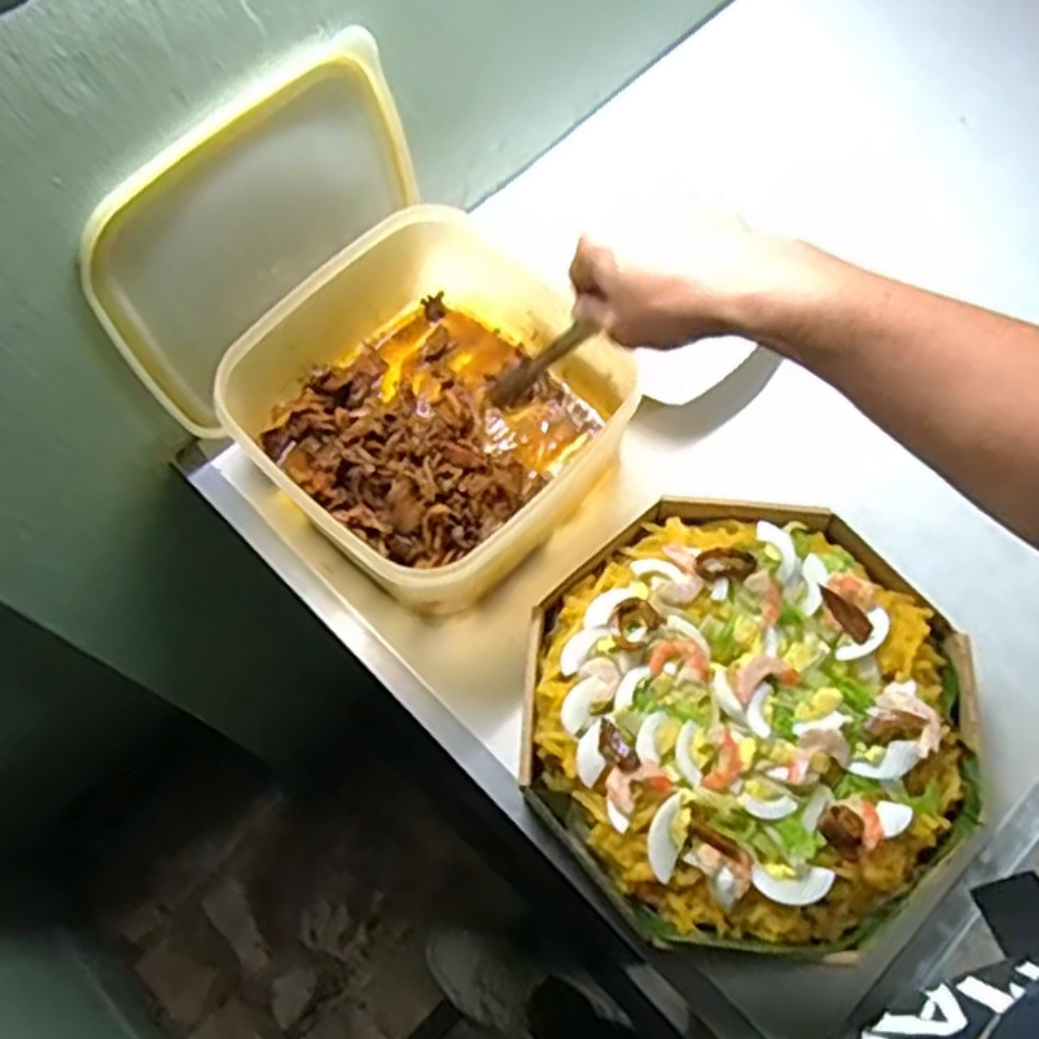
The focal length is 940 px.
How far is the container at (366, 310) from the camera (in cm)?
61.5
